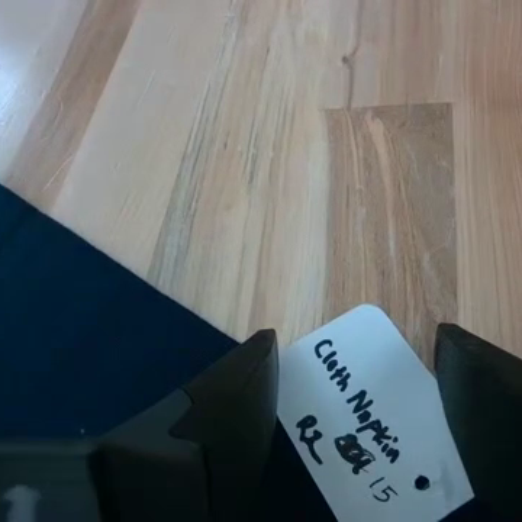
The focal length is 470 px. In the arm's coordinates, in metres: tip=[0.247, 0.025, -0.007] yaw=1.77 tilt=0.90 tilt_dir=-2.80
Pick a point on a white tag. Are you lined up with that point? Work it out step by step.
White tag: pixel (358, 396)
Where the gripper would land if lowered straight down: (355, 352)
Gap right in the picture ≈ 0.001 m
Gap up in the picture ≈ -0.011 m
Picture right, in the arm's axes = (cos(yaw), sin(yaw)) = (cos(1.77), sin(1.77)) = (-0.198, 0.980)
Picture up, in the arm's axes = (-sin(yaw), cos(yaw)) = (-0.980, -0.198)
Move = gap right * picture right + gap up * picture up = 0.001 * (-0.198, 0.980) + (-0.011) * (-0.980, -0.198) = (0.011, 0.003) m
New position = tip + move = (0.247, 0.025) + (0.011, 0.003) = (0.258, 0.028) m
Length of the move = sqrt(0.011^2 + 0.003^2) = 0.011 m
Lined up (within 0.02 m)? 0.011 < 0.02, so yes
